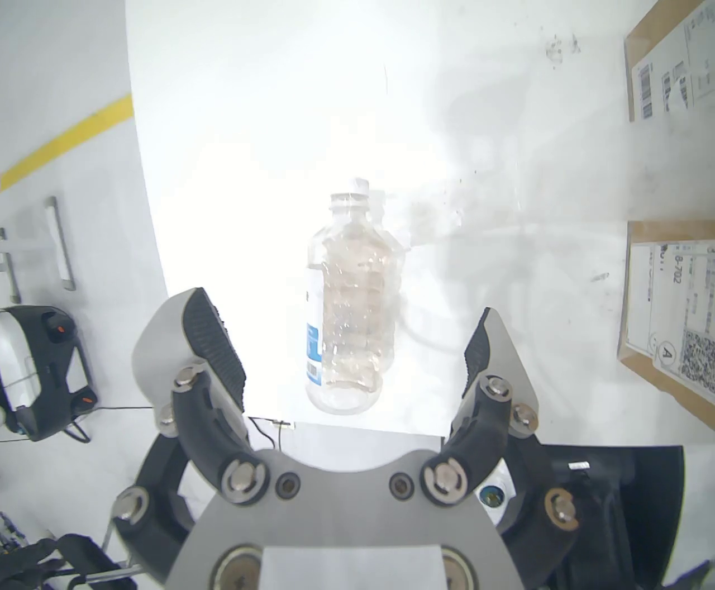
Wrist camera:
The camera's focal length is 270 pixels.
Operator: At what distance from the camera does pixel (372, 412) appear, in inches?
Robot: 10.7 inches.
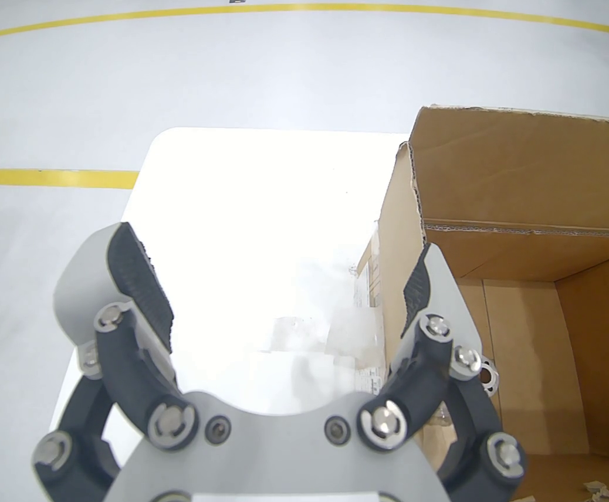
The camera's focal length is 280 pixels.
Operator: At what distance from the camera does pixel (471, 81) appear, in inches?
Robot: 59.9 inches.
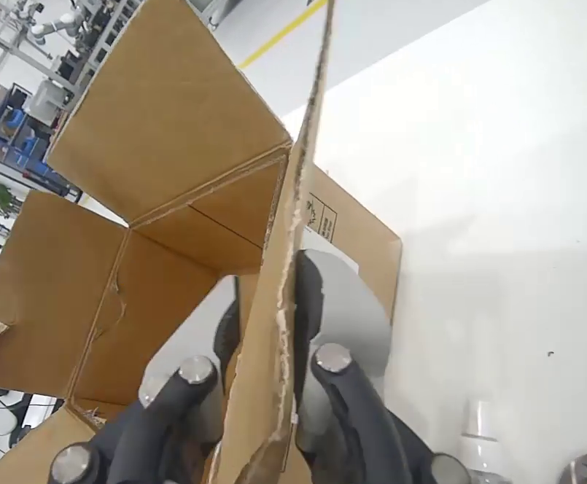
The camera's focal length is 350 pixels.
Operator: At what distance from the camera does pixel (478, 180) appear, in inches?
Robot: 12.8 inches.
